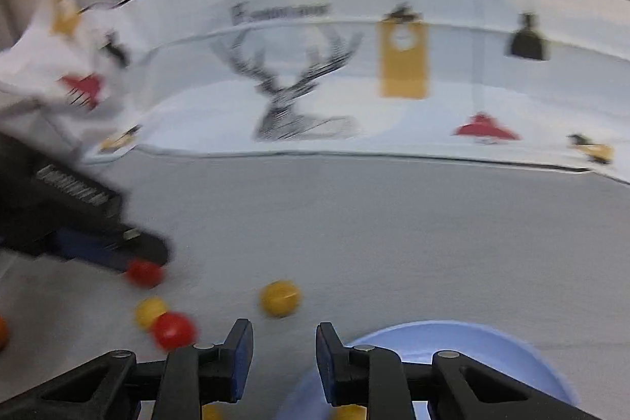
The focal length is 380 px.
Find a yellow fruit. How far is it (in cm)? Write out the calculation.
Position in the image: (281, 298)
Endpoints: (261, 305), (300, 292)
Size in the image = √((300 - 261)² + (305 - 292)²) = 41 px
Actual size ≈ 3.1 cm
Distance from the camera = focal length · actual size / size in the image = 380 · 3.1 / 41 = 28.7 cm
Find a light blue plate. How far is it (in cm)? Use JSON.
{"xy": [303, 413], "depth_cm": 21.3}
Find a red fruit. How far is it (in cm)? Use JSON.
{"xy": [148, 280], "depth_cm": 30.5}
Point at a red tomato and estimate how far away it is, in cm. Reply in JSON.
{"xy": [173, 330], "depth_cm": 25.9}
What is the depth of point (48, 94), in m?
0.387
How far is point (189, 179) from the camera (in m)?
0.406
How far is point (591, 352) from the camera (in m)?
0.211
